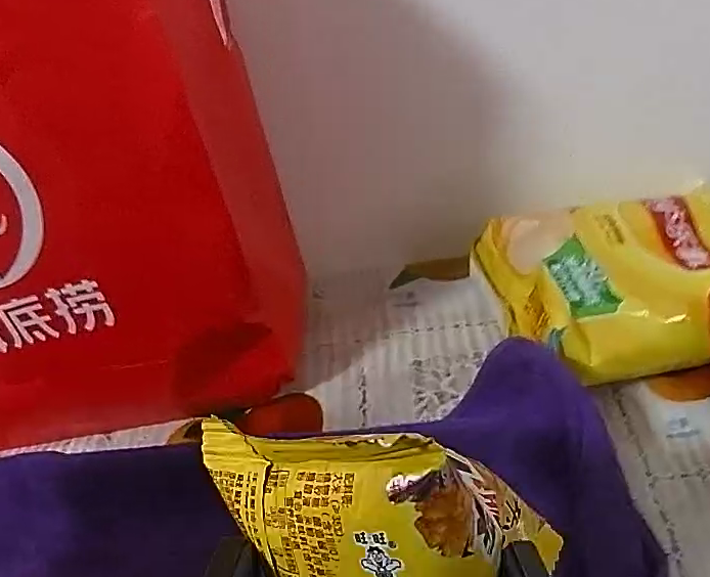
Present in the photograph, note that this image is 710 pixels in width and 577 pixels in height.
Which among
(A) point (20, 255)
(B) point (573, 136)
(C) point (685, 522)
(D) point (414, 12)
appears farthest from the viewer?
(B) point (573, 136)

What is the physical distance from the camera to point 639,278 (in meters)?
0.27

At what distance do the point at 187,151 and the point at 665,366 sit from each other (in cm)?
23.1

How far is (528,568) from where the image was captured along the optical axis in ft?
0.30

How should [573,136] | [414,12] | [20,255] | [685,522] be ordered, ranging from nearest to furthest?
[685,522] < [20,255] < [414,12] < [573,136]

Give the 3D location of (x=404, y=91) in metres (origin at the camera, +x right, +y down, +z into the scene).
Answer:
(0.026, -0.109, 0.336)

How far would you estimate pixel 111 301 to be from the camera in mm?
264

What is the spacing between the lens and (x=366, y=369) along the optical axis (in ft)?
1.08

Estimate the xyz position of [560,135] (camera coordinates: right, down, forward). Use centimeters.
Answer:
(11.8, -9.3, 35.2)

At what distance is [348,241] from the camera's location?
1.280 feet

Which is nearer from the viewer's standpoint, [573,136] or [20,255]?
[20,255]

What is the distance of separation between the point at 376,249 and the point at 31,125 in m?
0.23

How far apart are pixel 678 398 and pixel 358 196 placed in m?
0.21

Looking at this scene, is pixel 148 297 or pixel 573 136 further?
pixel 573 136

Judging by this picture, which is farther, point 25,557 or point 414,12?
point 414,12

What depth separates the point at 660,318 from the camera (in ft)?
0.86

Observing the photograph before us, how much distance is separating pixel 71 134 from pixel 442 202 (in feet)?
0.74

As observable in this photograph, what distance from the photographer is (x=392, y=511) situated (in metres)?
0.09

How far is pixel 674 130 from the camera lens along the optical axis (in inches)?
13.64

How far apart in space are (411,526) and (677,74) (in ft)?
1.12

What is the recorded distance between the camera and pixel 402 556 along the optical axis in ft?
0.28

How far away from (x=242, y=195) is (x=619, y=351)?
0.584ft

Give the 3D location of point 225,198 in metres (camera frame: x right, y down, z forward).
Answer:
(-0.050, -0.036, 0.244)
